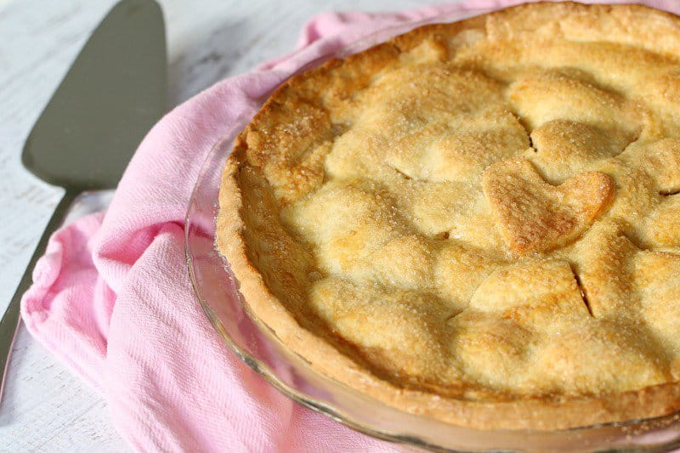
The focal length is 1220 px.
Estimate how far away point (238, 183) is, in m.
0.548
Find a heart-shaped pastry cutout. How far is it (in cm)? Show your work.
Location: (543, 205)
Endpoints: (489, 201), (604, 206)
Apparent size = √((604 − 489)² + (206 − 201)²) = 115 px
True size ≈ 5.0 cm
Depth = focal length × true size ÷ apparent size = 1220 × 5.0 ÷ 115 = 53.0 cm
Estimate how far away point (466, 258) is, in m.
0.516
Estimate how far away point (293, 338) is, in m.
0.481
